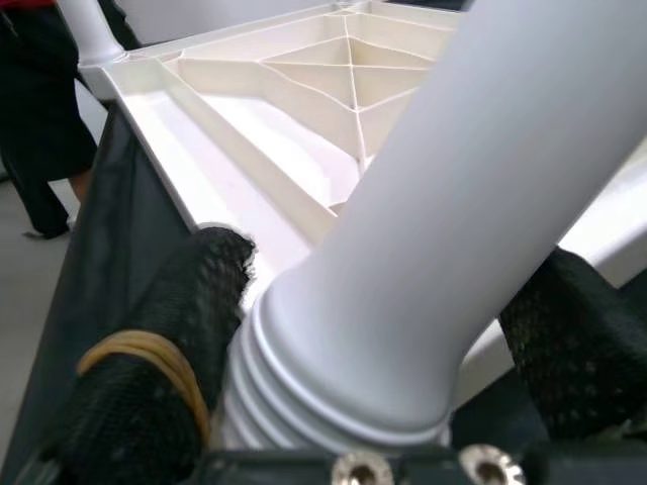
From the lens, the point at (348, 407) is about 2.4in away.
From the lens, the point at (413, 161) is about 2.4in away.
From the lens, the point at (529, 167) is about 2.3in away.
